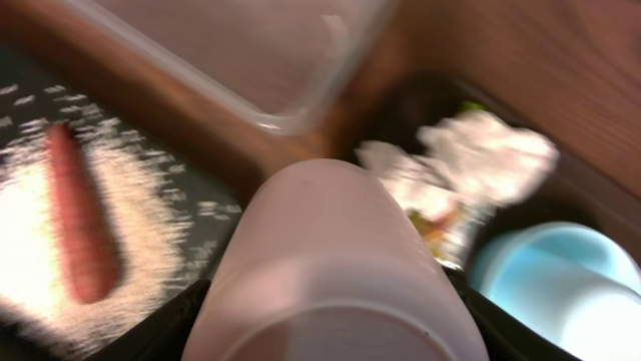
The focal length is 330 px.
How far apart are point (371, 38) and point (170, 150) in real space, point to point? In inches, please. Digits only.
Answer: 7
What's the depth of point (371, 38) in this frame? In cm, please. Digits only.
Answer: 26
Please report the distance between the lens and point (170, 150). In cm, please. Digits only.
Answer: 25
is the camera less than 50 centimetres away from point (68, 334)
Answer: yep
